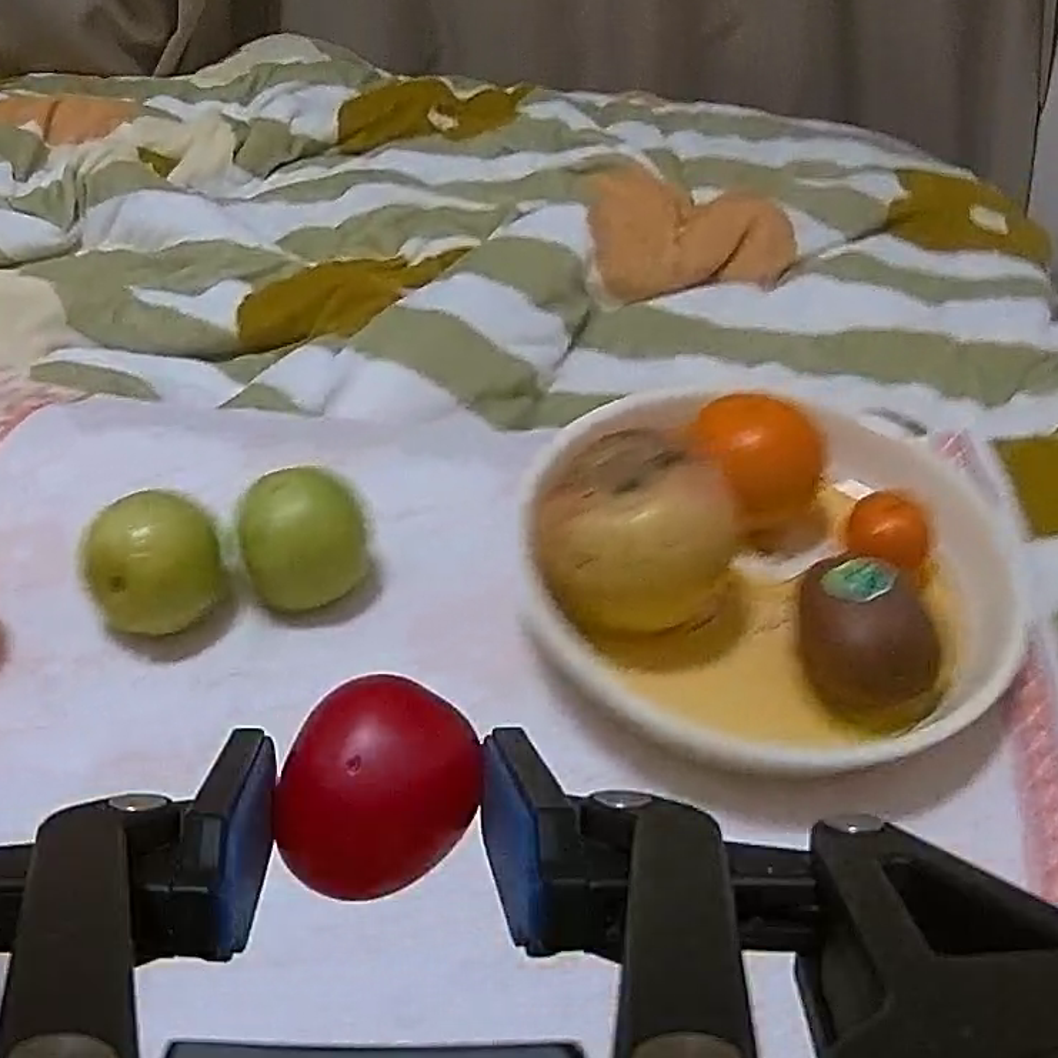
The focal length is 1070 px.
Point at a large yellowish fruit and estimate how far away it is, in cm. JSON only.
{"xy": [637, 534], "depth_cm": 34.5}
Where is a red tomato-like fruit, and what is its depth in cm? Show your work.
Location: (383, 773)
Opposite edges: (311, 887), (438, 697)
Apparent size = √((438 - 311)² + (887 - 697)²) = 229 px
Real size ≈ 3.1 cm
Depth = focal length · real size / apparent size = 1070 · 3.1 / 229 = 14.5 cm
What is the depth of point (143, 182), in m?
1.062
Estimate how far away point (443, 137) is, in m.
1.220
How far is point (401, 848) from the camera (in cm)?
13.4
